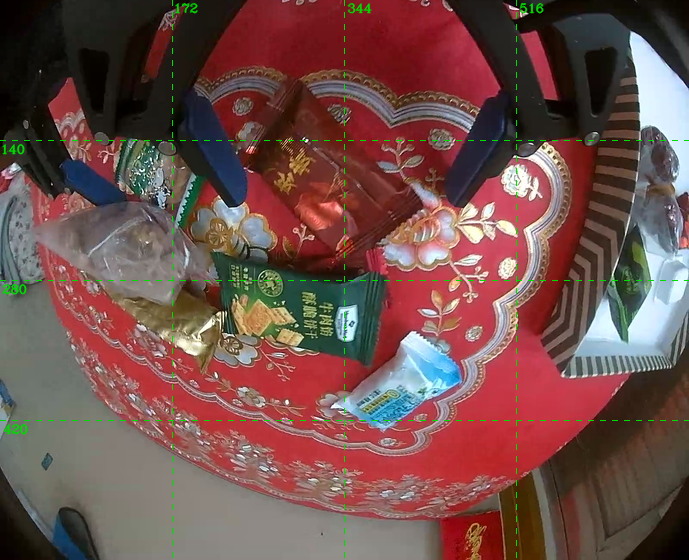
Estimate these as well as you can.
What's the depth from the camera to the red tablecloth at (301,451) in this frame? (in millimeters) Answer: 233 millimeters
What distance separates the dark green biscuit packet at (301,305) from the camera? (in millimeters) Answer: 126 millimeters
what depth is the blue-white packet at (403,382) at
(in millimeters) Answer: 139 millimeters
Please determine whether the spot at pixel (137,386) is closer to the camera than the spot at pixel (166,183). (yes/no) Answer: no
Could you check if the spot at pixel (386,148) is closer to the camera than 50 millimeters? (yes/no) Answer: no
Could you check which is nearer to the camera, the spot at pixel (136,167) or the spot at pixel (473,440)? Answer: the spot at pixel (136,167)
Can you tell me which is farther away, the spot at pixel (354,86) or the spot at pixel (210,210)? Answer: the spot at pixel (210,210)
